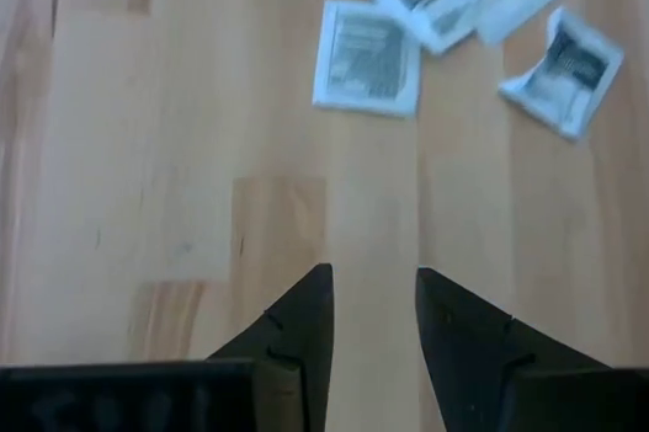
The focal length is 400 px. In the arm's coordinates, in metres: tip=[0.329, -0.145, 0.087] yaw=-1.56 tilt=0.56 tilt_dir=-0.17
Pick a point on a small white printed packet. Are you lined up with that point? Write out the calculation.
Small white printed packet: at (436, 12)
Where the gripper would land: (347, 288)
Gap right in the picture ≈ 0.043 m
Gap up in the picture ≈ 0.136 m
Picture right, in the arm's axes = (cos(yaw), sin(yaw)) = (cos(-1.56), sin(-1.56)) = (0.011, -1.000)
Picture up, in the arm's axes = (-sin(yaw), cos(yaw)) = (1.000, 0.011)
Move = gap right × picture right + gap up × picture up = 0.043 × (0.011, -1.000) + 0.136 × (1.000, 0.011) = (0.136, -0.042) m
Target = tip + move = (0.329, -0.145) + (0.136, -0.042) = (0.465, -0.187) m
Distance to move = √(0.136² + (-0.042)²) = 0.142 m
Lined up (within 0.02 m)? 0.142 ≥ 0.02, so no
